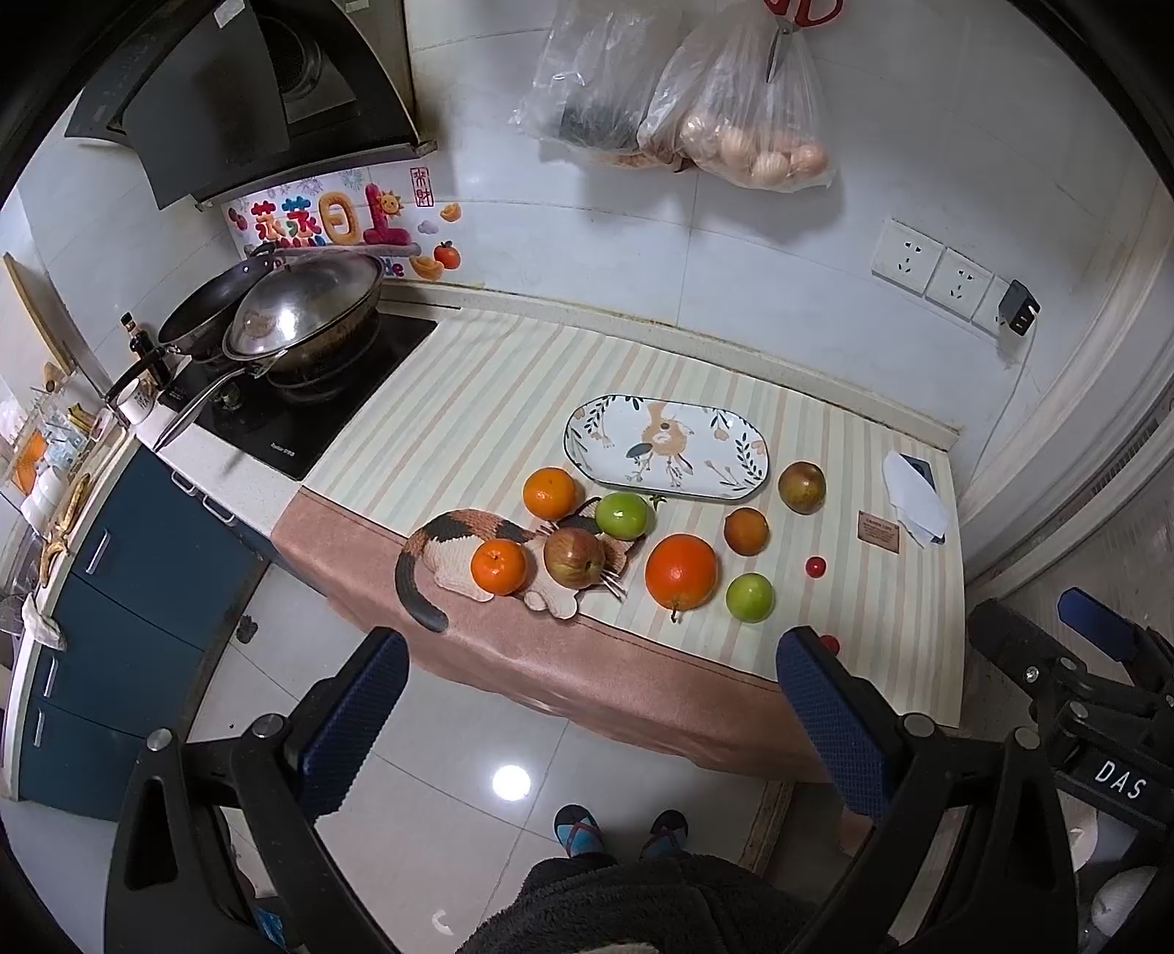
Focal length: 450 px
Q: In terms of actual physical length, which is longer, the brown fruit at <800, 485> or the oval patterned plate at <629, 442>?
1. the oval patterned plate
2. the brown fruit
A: 1
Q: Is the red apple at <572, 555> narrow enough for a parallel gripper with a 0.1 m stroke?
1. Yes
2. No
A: 1
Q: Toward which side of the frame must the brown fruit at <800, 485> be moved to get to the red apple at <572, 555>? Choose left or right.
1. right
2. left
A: 2
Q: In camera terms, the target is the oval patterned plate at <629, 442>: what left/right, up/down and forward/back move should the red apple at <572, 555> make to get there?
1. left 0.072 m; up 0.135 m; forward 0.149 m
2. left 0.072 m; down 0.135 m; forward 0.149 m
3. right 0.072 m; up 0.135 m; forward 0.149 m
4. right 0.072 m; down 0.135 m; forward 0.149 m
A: 3
